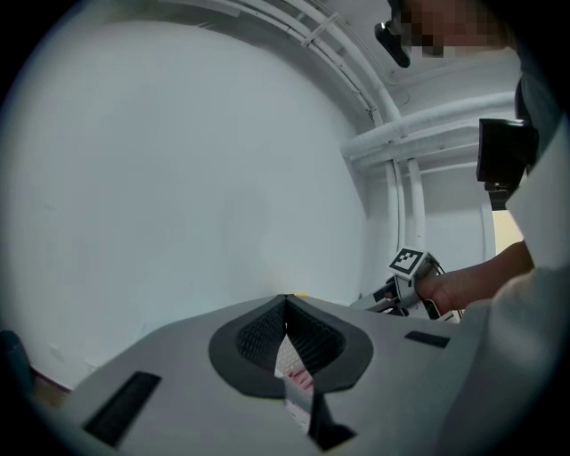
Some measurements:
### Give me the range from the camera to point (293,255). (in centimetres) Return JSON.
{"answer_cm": 68}

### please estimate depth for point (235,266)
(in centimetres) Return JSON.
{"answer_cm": 51}

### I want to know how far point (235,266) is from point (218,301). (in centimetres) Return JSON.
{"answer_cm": 15}

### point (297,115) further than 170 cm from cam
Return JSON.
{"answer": false}

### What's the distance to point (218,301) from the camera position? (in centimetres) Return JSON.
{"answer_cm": 45}

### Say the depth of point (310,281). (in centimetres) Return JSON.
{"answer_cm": 75}

